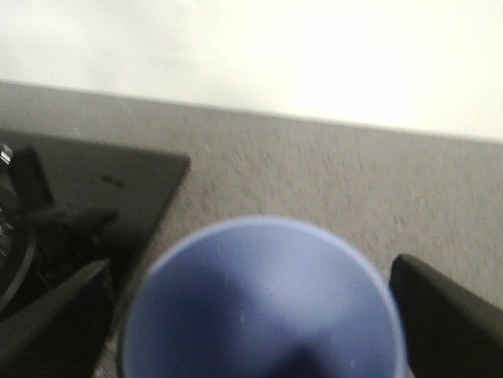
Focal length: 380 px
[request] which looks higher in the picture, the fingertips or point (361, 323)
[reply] The fingertips.
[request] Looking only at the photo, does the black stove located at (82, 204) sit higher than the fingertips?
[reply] Yes.
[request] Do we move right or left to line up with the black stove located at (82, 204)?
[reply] Left.
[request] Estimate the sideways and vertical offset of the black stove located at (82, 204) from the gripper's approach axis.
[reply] Left by 0.128 m and down by 0.048 m.
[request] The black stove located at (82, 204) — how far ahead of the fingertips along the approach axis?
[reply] 0.171 m.
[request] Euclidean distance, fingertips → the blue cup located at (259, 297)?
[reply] 0.014 m.
